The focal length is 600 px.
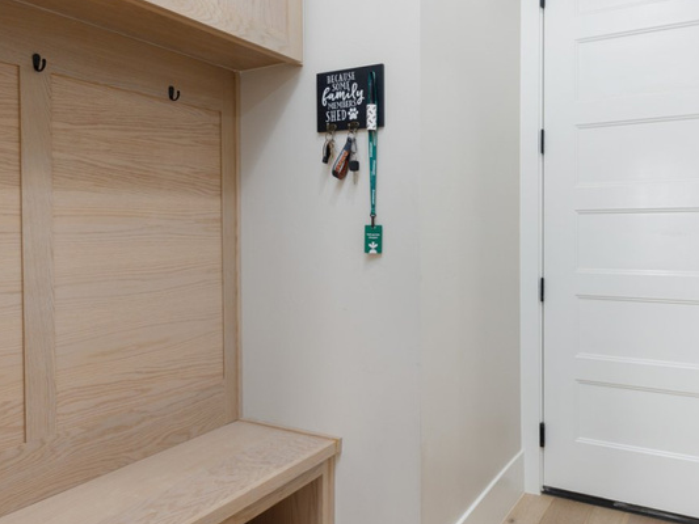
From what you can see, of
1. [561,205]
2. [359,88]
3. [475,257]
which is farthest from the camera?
[561,205]

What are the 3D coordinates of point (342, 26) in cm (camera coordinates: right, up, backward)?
(-2, 73, -181)

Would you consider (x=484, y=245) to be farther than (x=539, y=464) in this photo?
No

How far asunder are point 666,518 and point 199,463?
1.84 metres

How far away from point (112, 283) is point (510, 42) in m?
1.80

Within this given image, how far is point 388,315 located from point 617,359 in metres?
1.20

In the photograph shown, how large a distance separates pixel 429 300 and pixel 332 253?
334 millimetres

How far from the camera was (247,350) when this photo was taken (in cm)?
207

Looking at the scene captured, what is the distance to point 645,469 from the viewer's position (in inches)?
94.2

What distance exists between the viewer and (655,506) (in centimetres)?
238

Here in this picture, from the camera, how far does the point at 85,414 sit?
1.62m

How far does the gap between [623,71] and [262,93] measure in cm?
145

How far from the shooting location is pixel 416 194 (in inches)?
67.6

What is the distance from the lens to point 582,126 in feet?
7.93

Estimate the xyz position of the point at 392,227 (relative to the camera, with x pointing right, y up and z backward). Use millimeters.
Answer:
(131, 106, -1756)

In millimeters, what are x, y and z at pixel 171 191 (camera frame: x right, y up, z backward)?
(-539, 217, -1828)

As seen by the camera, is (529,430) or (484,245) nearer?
(484,245)

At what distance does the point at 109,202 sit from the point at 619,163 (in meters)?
1.90

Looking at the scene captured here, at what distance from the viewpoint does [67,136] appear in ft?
5.10

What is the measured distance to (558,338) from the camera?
2.54m

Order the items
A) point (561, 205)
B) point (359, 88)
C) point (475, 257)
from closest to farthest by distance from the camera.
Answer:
point (359, 88)
point (475, 257)
point (561, 205)

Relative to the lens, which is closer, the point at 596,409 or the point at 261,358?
the point at 261,358

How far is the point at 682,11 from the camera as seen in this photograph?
221cm
